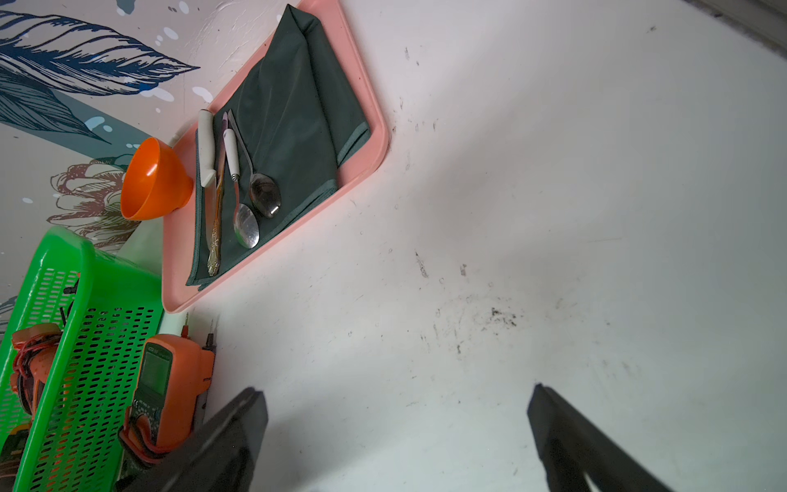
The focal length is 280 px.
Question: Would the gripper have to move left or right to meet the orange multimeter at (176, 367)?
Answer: left

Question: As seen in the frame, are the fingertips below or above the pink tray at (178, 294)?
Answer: below

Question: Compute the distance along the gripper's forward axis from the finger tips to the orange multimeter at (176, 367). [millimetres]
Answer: roughly 133 millimeters

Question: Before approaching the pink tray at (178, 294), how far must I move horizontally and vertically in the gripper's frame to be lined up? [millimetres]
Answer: 302 millimeters to the left, 142 millimeters down

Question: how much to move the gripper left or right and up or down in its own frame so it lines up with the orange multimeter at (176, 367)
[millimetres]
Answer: 224 millimeters to the left, 143 millimeters down

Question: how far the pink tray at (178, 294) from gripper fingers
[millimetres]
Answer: roughly 415 millimeters

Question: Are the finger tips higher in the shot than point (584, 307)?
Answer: no

